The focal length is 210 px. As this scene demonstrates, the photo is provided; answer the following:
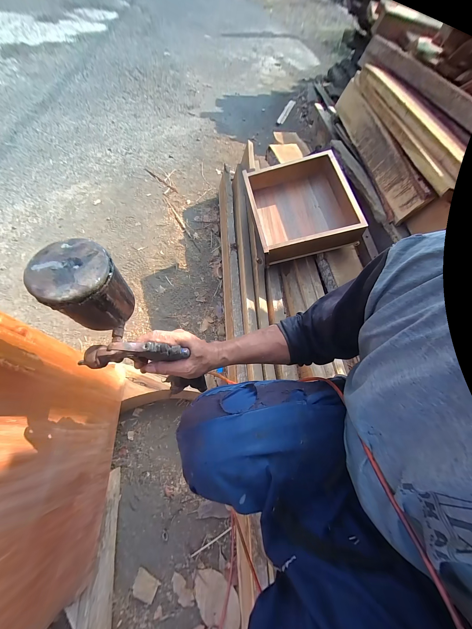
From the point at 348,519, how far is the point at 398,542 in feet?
0.224

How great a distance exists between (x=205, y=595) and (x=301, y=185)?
1437 mm

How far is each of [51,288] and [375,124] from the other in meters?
1.355

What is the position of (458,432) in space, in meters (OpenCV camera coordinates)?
(0.192, 0.102, 0.184)

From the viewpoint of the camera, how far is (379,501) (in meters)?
0.284

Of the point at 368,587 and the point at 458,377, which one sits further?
the point at 368,587

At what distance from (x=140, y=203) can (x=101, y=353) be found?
1.374 metres

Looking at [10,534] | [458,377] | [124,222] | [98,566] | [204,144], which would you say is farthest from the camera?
[204,144]

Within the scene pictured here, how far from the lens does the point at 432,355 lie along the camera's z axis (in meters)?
0.205

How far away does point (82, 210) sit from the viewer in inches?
51.02

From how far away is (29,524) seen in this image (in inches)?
13.11

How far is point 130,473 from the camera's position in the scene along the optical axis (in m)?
0.696

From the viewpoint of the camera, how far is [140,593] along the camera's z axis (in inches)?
22.78

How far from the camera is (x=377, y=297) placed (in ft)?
0.881

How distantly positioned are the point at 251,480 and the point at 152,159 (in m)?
2.097

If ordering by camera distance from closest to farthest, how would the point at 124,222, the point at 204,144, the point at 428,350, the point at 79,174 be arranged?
the point at 428,350, the point at 124,222, the point at 79,174, the point at 204,144

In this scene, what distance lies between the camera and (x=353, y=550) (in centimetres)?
30.3

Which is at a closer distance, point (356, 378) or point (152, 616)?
point (356, 378)

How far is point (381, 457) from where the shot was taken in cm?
27.5

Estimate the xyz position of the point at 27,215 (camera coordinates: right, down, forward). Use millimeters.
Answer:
(-1226, -582, 1252)

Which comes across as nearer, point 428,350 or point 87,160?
point 428,350

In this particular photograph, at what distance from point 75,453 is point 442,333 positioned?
641mm

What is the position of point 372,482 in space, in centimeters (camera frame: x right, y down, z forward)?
(18.5, 22.7, 28.8)
